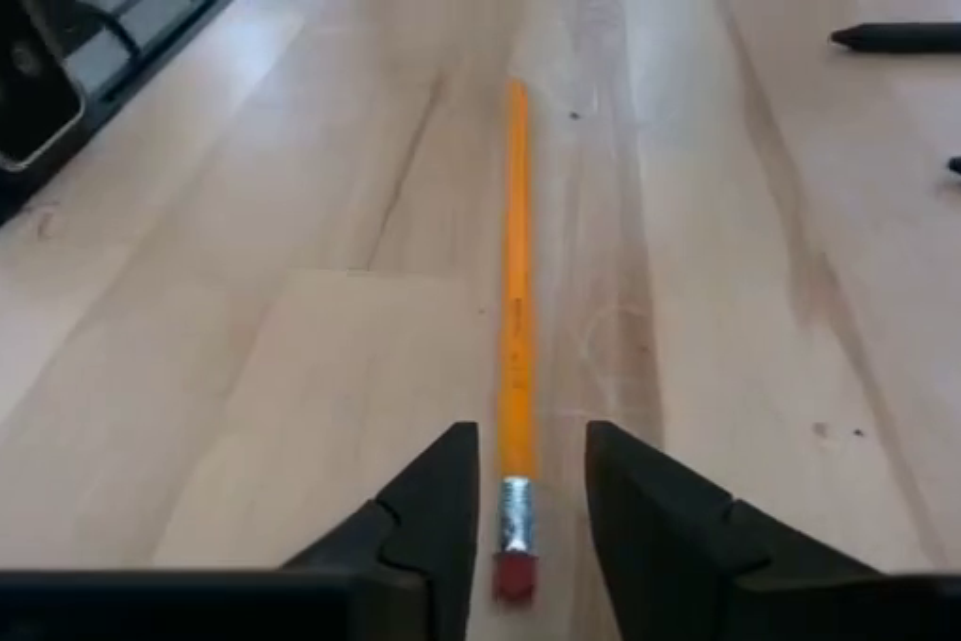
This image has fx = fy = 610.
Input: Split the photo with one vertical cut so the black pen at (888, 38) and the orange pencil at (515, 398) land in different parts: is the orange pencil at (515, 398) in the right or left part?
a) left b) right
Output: a) left
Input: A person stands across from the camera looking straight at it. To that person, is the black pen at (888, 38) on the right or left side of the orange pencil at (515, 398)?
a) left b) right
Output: a) left
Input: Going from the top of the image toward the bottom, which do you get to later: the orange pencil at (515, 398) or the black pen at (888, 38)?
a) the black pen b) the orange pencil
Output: b) the orange pencil
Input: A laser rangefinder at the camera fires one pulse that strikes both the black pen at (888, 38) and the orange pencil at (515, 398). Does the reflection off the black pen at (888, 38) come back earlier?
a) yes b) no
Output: b) no
